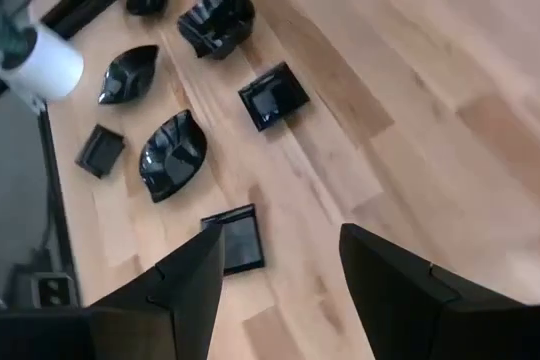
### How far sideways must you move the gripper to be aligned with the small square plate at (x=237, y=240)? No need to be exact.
29 mm to the left.

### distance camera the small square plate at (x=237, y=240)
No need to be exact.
About 324 mm.

